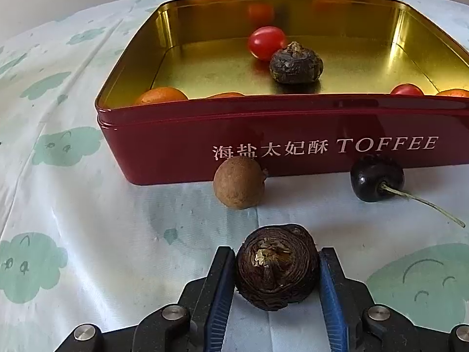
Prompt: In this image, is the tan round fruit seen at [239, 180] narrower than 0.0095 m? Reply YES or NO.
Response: NO.

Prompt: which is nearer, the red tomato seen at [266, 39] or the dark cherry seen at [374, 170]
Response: The dark cherry.

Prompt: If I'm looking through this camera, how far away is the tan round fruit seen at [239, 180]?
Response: 0.134 m.

